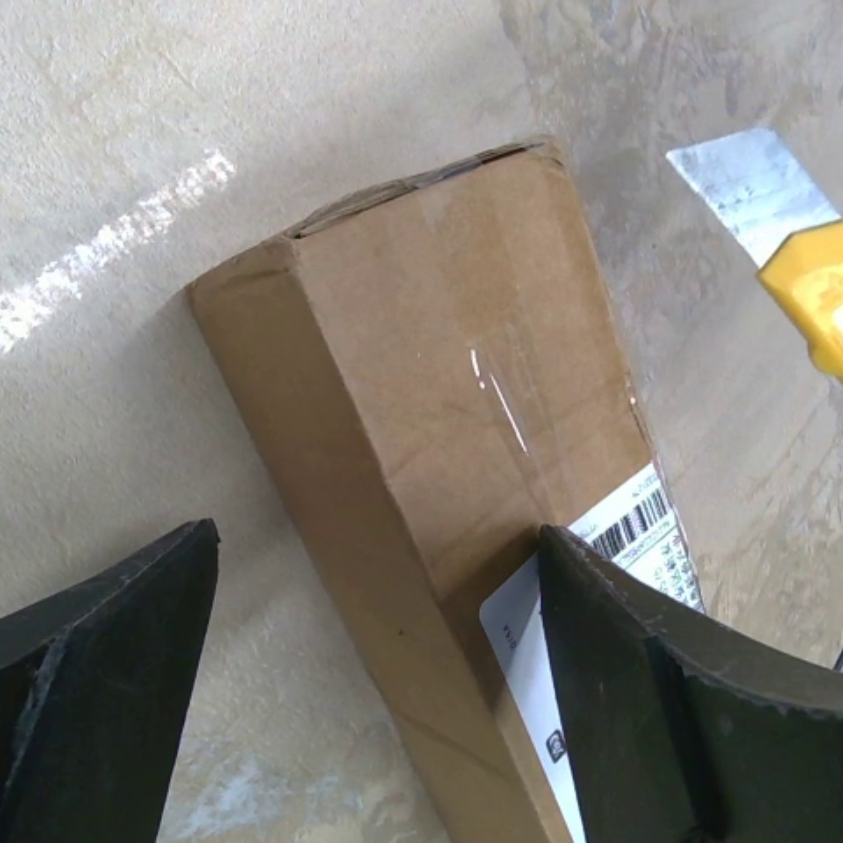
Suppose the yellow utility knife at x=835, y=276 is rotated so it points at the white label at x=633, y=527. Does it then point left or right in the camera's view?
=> Left.
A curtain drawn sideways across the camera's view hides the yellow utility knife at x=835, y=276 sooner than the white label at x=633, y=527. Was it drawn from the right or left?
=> Right.
